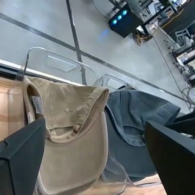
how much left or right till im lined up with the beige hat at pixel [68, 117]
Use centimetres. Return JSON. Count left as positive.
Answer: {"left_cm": 4.9}
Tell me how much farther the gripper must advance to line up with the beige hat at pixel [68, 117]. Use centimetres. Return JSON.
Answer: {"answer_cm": 25.5}
